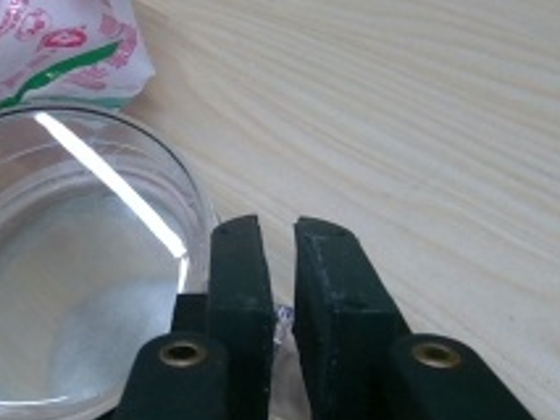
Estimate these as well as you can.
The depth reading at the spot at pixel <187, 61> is 31.3 cm.
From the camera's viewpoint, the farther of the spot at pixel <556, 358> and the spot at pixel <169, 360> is the spot at pixel <556, 358>.
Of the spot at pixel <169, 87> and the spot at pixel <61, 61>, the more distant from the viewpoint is the spot at pixel <169, 87>.
